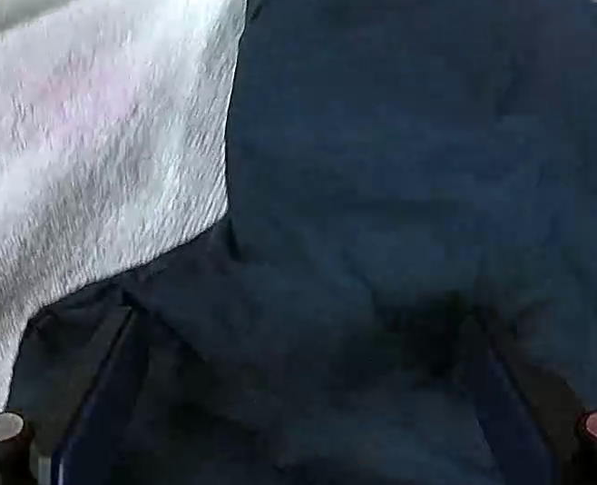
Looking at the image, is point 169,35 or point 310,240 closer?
point 310,240

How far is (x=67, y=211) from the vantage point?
0.506 ft

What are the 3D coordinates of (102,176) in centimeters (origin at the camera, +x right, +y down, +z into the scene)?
(-6.0, -1.9, 16.1)

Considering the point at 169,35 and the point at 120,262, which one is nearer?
the point at 120,262

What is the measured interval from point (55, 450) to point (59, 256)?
3.53 inches

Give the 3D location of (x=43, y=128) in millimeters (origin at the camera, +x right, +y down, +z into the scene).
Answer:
(-81, -34, 160)

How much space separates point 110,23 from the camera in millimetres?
181

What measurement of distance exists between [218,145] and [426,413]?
0.10m

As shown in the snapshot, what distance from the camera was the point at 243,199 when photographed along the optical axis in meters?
0.16

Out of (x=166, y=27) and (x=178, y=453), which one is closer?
(x=178, y=453)

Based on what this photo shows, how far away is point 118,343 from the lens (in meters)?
0.10

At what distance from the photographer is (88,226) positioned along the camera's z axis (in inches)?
6.10

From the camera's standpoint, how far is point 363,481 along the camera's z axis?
144mm

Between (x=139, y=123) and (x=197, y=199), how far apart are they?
3.2 centimetres

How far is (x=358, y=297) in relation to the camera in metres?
0.15

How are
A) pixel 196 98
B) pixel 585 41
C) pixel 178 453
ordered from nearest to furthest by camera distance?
pixel 178 453 → pixel 196 98 → pixel 585 41

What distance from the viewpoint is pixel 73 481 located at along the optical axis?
0.241 ft

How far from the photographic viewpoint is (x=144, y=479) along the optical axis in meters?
0.14

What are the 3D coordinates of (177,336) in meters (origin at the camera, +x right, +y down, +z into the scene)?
(-0.033, 0.026, 0.148)

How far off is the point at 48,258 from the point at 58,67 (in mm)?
67

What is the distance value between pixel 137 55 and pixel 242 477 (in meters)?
0.14

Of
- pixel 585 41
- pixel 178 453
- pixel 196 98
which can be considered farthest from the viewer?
pixel 585 41

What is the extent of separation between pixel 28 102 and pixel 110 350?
0.10 meters
